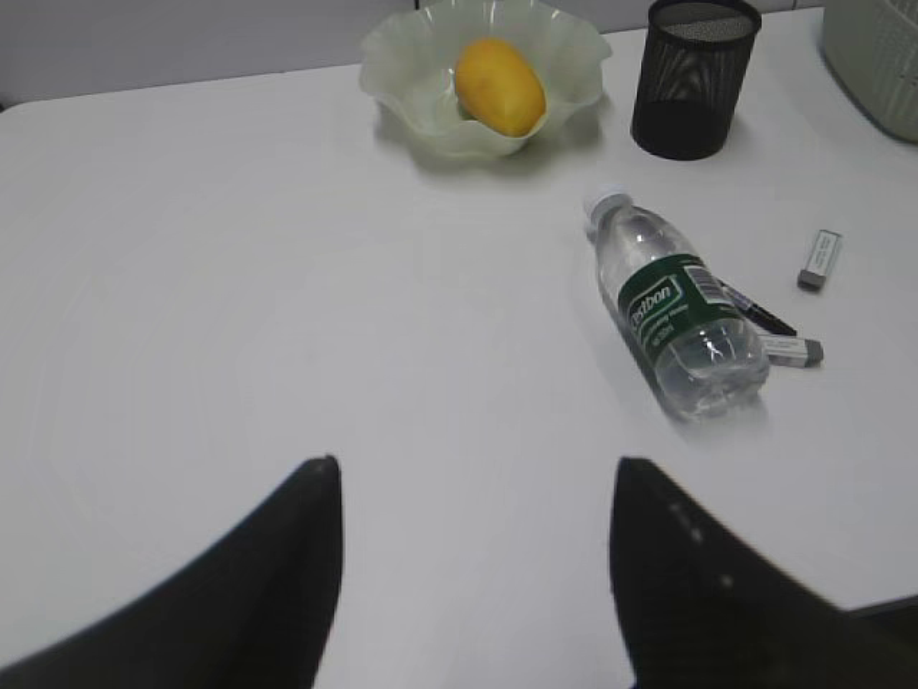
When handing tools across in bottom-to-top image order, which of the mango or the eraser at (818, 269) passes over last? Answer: the mango
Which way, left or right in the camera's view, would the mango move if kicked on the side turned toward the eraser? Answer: left
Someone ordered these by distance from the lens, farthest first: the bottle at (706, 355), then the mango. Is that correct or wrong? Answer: wrong
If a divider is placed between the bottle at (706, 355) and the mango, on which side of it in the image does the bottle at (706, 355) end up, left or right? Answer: right
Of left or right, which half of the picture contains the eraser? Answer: right
